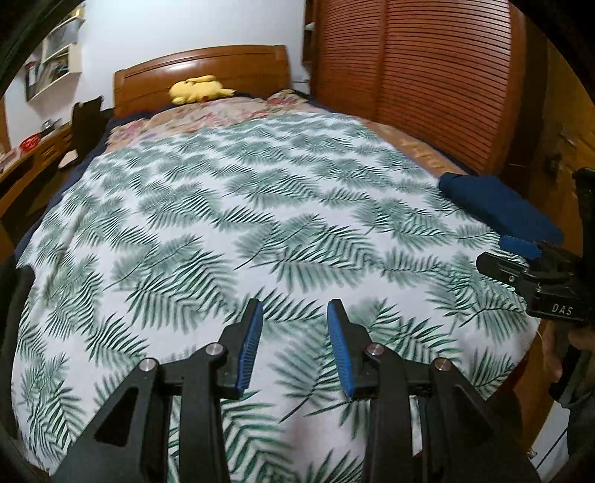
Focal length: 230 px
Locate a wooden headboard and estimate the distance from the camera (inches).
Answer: (201, 71), 48.8 inches
